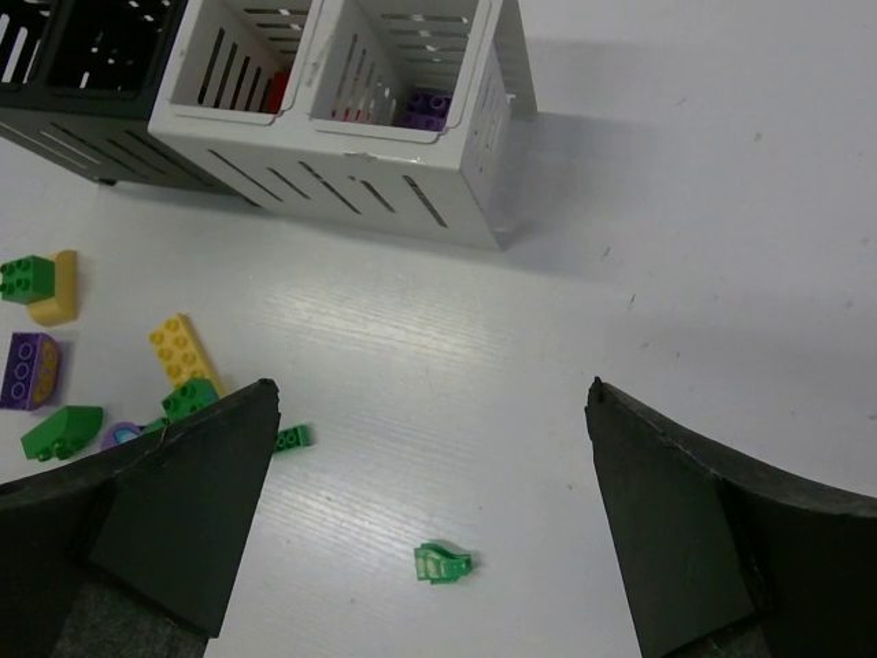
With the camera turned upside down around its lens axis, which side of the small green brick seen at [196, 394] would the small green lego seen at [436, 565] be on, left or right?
left
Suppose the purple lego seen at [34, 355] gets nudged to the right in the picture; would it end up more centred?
yes
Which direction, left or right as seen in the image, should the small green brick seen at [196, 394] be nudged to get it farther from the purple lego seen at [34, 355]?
right
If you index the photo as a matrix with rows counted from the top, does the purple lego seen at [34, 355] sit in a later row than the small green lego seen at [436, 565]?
no
